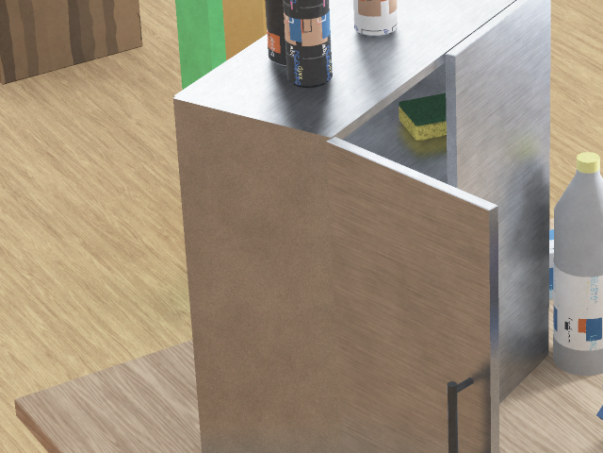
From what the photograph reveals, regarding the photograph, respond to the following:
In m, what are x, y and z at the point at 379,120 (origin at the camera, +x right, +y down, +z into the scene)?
(0.101, -0.138, 3.024)

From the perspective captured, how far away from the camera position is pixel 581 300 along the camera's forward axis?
3.10m

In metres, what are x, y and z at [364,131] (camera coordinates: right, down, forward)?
(0.081, -0.122, 2.998)

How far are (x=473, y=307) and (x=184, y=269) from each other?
2682 mm

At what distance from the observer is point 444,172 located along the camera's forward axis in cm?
288.9

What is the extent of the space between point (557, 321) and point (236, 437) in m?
0.52

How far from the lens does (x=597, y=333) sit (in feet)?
10.25

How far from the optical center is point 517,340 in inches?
122.12

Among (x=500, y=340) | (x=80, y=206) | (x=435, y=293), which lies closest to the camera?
(x=435, y=293)

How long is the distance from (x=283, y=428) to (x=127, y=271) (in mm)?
2351

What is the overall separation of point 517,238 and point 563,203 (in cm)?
8.7

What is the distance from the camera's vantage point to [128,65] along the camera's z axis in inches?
240.11

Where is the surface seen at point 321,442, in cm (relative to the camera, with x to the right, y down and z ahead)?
(2.4, 26.0, 280.2)

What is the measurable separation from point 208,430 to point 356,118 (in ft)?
1.65

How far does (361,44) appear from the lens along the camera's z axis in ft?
9.18

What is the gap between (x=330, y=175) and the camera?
259.6 cm

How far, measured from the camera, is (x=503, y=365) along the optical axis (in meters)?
3.08

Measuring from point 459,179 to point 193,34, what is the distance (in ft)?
6.43

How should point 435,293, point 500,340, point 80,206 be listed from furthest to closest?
point 80,206, point 500,340, point 435,293

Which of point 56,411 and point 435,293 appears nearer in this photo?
point 435,293

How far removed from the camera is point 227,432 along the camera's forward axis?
288.8 centimetres

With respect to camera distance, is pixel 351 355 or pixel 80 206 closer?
pixel 351 355
